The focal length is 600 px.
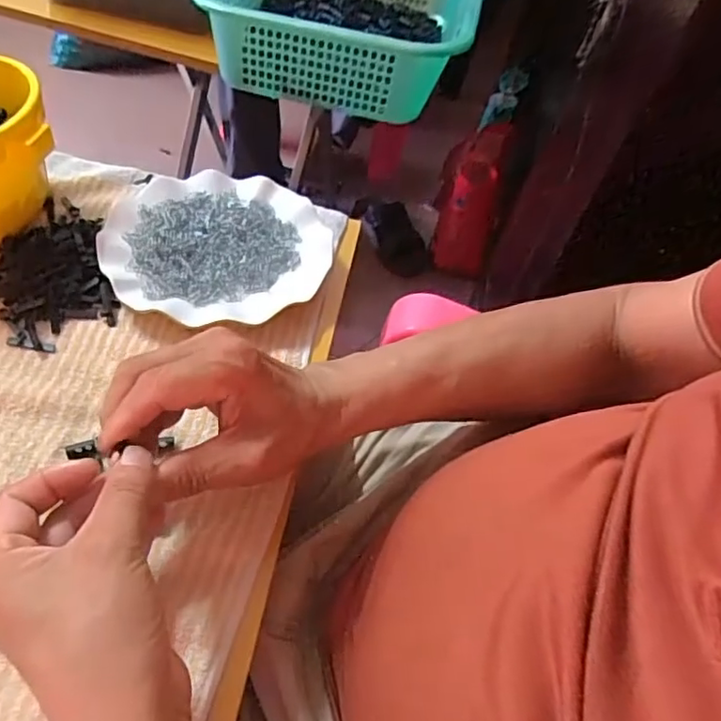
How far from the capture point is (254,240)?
49.5 centimetres

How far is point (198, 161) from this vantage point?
4.378ft

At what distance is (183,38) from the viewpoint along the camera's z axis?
0.751 metres

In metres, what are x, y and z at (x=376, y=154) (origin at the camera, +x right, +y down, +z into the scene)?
(0.022, -0.527, 1.588)

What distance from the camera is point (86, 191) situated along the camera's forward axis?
20.23 inches

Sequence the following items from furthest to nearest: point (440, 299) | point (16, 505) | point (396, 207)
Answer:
point (396, 207) > point (440, 299) > point (16, 505)

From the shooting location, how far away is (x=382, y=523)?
400mm

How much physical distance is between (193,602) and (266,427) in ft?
0.355

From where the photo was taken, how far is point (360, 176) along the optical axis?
61.92 inches

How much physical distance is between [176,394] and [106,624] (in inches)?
4.33

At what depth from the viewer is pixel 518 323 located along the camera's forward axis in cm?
41.7

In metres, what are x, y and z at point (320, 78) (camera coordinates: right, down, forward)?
(-0.051, -0.308, 0.668)

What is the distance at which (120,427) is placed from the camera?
276 mm

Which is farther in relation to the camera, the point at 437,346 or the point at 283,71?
the point at 283,71

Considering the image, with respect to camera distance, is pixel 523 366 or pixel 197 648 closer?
pixel 197 648

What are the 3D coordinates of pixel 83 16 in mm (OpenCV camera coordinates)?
(-371, -453, 751)

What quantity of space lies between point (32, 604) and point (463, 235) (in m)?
1.210

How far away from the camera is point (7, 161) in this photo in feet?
1.330

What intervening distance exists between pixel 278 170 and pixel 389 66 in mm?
812

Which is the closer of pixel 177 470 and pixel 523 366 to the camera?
pixel 177 470

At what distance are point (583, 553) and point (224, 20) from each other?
0.604 meters

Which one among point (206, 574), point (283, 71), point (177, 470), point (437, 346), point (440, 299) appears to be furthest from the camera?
point (283, 71)

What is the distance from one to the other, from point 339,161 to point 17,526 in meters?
1.409
